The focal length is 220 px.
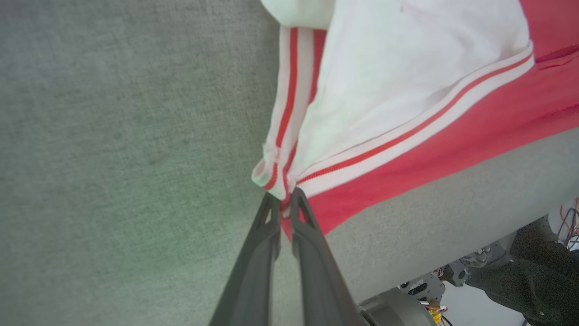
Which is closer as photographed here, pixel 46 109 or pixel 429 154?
pixel 46 109

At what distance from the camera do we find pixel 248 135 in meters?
0.106

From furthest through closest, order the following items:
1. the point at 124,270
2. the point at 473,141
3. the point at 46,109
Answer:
1. the point at 473,141
2. the point at 124,270
3. the point at 46,109

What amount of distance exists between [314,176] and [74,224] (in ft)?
0.377

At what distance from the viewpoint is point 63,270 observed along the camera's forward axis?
10.0cm

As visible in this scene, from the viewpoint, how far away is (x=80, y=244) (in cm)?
9.9

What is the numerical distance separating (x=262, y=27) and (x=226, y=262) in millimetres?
123

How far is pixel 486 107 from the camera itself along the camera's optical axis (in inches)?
5.49

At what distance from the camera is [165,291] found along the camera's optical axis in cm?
12.0

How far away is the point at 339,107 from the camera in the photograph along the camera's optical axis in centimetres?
10.2

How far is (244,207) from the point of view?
116 millimetres

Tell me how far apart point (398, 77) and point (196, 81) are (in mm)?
96

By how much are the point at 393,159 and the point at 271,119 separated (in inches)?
3.04

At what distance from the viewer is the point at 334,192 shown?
0.126 meters

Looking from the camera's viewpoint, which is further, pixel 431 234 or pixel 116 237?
pixel 431 234

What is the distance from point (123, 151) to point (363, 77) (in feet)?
0.364

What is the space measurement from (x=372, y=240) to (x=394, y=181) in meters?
0.045

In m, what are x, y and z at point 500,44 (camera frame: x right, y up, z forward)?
(0.131, 0.070, 0.129)

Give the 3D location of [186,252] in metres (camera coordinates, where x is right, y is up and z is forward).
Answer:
(-0.054, -0.051, 0.115)

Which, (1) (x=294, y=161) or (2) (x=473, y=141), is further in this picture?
(2) (x=473, y=141)

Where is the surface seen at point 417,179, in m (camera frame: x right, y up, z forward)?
(0.085, -0.015, 0.143)

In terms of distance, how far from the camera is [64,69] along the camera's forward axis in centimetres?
8.0

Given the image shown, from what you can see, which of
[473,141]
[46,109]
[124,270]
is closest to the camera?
[46,109]
